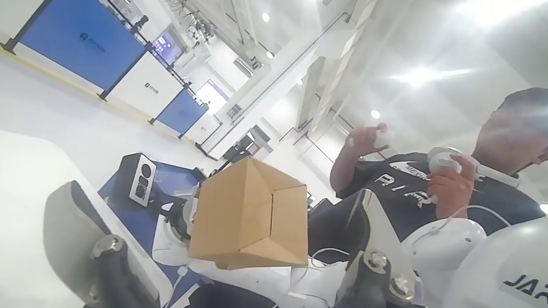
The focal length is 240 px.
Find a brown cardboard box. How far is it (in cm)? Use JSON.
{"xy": [250, 219], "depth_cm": 19.0}
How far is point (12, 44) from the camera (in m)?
2.334
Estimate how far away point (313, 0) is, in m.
4.937
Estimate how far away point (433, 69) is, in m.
4.916
